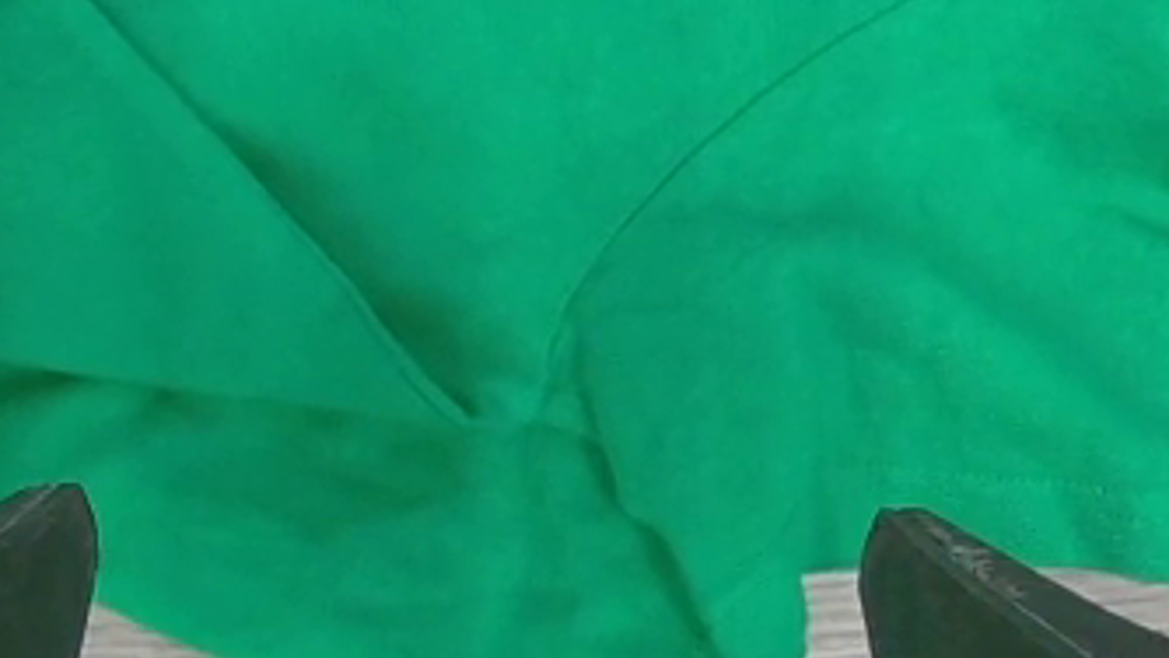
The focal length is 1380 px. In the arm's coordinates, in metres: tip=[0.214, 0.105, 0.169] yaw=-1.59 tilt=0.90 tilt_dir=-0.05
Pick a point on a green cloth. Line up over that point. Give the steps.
Green cloth: pixel (509, 176)
Spot straight below the gripper: (459, 476)
Offset right in the picture ≈ 0.010 m
Offset up in the picture ≈ 0.063 m
Picture right, in the arm's axes = (cos(yaw), sin(yaw)) = (cos(-1.59), sin(-1.59)) = (-0.019, -1.000)
Picture up, in the arm's axes = (-sin(yaw), cos(yaw)) = (1.000, -0.019)
Move = offset right · picture right + offset up · picture up = 0.010 · (-0.019, -1.000) + 0.063 · (1.000, -0.019) = (0.063, -0.011) m
Target = tip + move = (0.214, 0.105) + (0.063, -0.011) = (0.277, 0.094) m
Length of the move = √(0.063² + (-0.011)²) = 0.064 m
Lined up before moving (within 0.02 m)? 0.064 ≥ 0.02, so no
